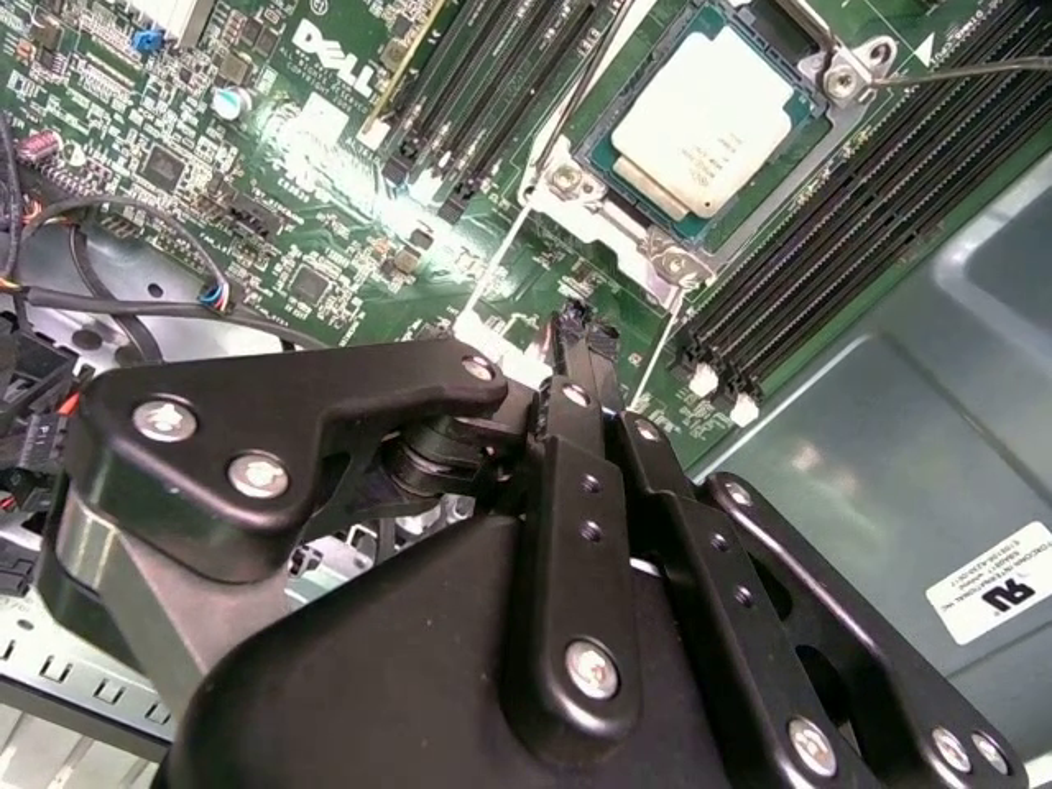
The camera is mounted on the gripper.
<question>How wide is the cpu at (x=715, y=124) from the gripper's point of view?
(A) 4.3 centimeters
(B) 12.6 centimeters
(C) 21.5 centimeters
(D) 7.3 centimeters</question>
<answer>A</answer>
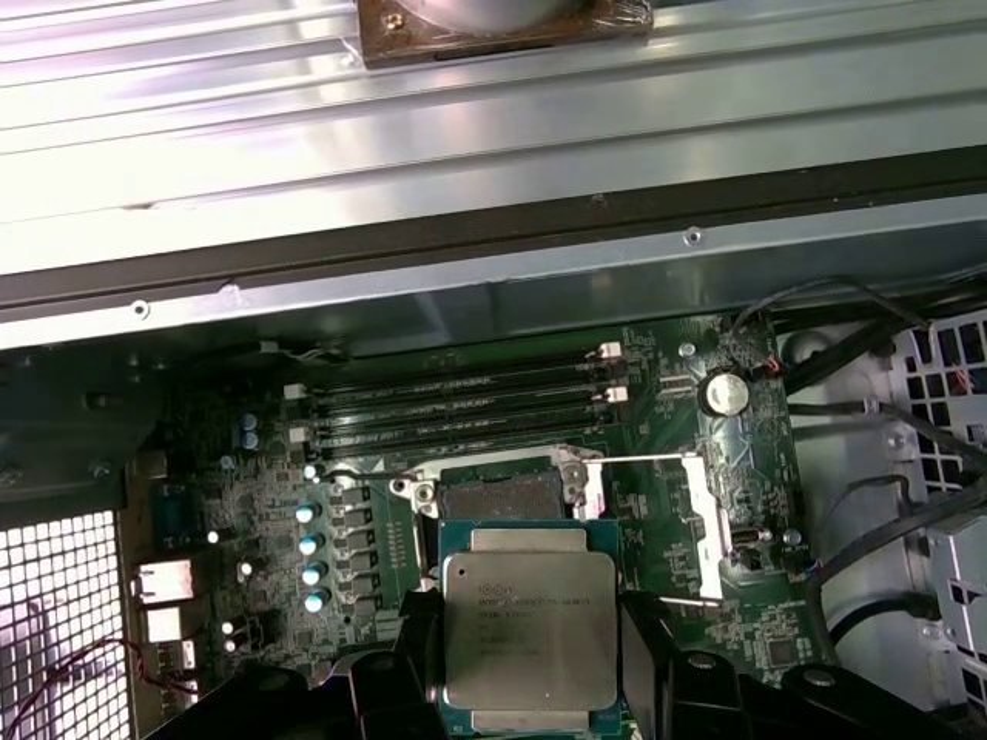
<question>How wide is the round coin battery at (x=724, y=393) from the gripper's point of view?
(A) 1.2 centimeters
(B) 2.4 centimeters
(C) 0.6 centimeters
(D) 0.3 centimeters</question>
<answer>B</answer>
